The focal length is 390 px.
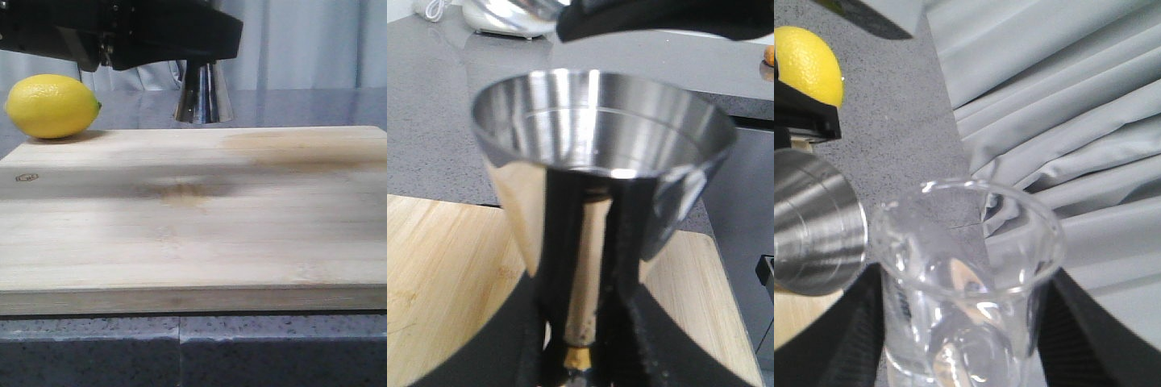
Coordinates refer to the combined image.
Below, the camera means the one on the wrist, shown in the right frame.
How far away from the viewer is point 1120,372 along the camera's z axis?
0.217ft

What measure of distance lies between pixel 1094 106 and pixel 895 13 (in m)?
0.501

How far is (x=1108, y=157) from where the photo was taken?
544 millimetres

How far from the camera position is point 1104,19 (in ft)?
1.897

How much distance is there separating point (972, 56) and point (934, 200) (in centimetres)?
59.9

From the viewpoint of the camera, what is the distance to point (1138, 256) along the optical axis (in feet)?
1.894

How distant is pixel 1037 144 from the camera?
1.997ft

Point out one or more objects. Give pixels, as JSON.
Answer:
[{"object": "clear glass beaker", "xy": [964, 282]}]

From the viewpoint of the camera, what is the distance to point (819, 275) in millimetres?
128

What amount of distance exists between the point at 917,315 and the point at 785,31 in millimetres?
287

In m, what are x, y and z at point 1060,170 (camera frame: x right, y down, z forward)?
(0.135, -0.033, 0.572)

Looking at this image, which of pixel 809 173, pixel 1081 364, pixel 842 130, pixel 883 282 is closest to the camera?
pixel 1081 364

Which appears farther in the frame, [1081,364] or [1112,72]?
[1112,72]

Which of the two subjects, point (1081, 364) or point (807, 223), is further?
point (807, 223)

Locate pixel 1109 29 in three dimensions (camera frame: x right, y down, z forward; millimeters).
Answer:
(214, -246, 592)

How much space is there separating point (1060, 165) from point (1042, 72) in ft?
0.534

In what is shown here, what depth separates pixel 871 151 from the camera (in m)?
0.457

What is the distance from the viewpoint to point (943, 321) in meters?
0.096
